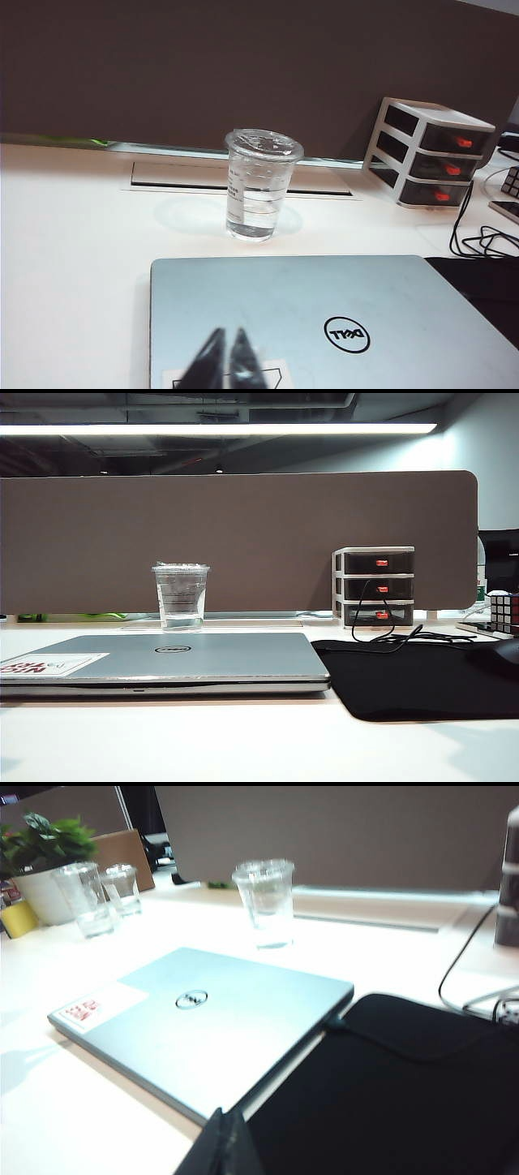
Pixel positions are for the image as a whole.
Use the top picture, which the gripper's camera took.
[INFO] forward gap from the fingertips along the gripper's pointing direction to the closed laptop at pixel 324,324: 16.3 centimetres.
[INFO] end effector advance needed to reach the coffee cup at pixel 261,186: 30.9 centimetres.
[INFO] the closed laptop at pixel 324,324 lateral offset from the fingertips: Right: 5.9 centimetres.
